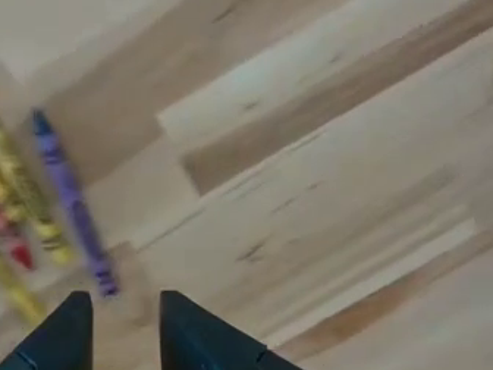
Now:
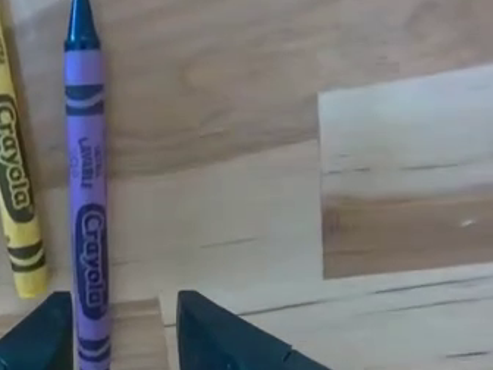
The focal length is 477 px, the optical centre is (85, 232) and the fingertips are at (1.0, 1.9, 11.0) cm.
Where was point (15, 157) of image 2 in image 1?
[33, 194]
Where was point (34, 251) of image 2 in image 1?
[58, 238]
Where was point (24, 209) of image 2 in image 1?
[45, 217]
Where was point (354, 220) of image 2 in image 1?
[199, 161]
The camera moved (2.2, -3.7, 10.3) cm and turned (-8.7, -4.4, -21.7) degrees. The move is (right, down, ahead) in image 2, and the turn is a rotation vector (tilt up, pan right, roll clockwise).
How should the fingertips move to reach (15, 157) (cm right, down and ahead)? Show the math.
Match in image 1: (33, 194)
Lens distortion: small
Corrected for the turn = (33, 194) rotated by (8.7, 4.4, 21.7) degrees = (100, 111)
Shift in x = 100 − 15 = 85 px
Pixels from centre = 100 − 85 = 15 px
Depth = (focal length × move right − pixels from centre × move ahead) / shift = (477 × 2.2 − 15 × 10.3) / 85 = (1049.4 − 154.5) / 85 = 894.9 / 85 = 10.5 cm
Right of the camera = (x − centre x) × depth / focal length = (15 − 85) × 10.5 / 477 = -1.5 cm
Down from the camera = (y − centre y) × depth / focal length = (157 − 232) × 10.5 / 477 = -1.7 cm
From the fingertips = (right, down, depth) − fingertips = (-1.5, -1.7, 10.5) − (1.0, 1.9, 11.0) = (-2.5, -3.6, -0.5) cm
Is that point where the fingertips would close? no
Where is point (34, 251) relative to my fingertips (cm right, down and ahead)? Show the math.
Match in image 1: (58, 238)
Lens distortion: small
Corrected for the turn = (58, 238) rotated by (8.7, 4.4, 21.7) degrees = (107, 163)
Shift in y = 163 − 251 = -88 px
Pixels from centre = 163 − 232 = -69 px
Depth = (focal length × move down − pixels from centre × move ahead) / shift = (477 × (-3.7) − (-69) × 10.3) / (-88) = (-1764.9 − (-710.7)) / (-88) = -1054.2 / (-88) = 12.0 cm
Right of the camera = (x − centre x) × depth / focal length = (34 − 85) × 12.0 / 477 = -1.3 cm
Down from the camera = (y − centre y) × depth / focal length = (251 − 232) × 12.0 / 477 = 0.5 cm
From the fingertips = (right, down, depth) − fingertips = (-1.3, 0.5, 12.0) − (1.0, 1.9, 11.0) = (-2.3, -1.4, 1.0) cm
Is that point where the fingertips would close? maybe
